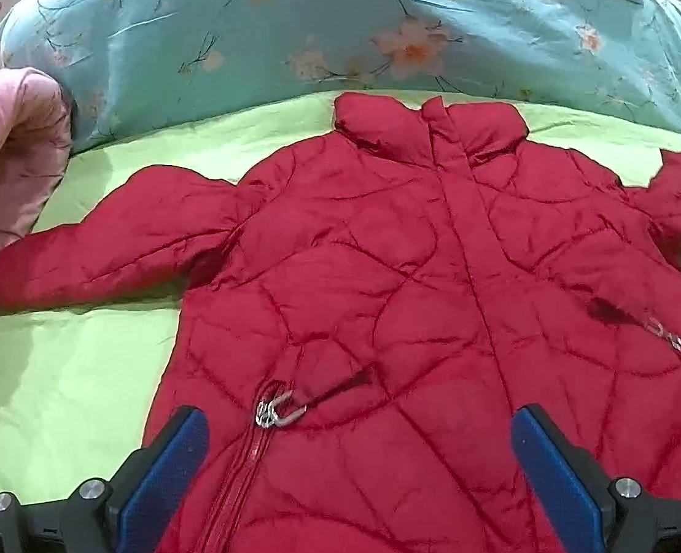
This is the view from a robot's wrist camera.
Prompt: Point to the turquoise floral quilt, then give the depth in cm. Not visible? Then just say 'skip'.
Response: column 316, row 2, 41.7 centimetres

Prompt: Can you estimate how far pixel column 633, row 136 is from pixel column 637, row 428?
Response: Approximately 58.1 centimetres

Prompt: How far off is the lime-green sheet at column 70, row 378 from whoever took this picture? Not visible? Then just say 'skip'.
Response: Approximately 27.7 centimetres

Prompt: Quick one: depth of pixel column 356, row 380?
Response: Approximately 23.3 centimetres

